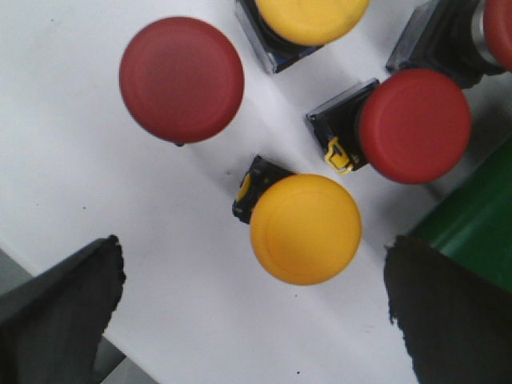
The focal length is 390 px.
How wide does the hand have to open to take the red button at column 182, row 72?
3.8 centimeters
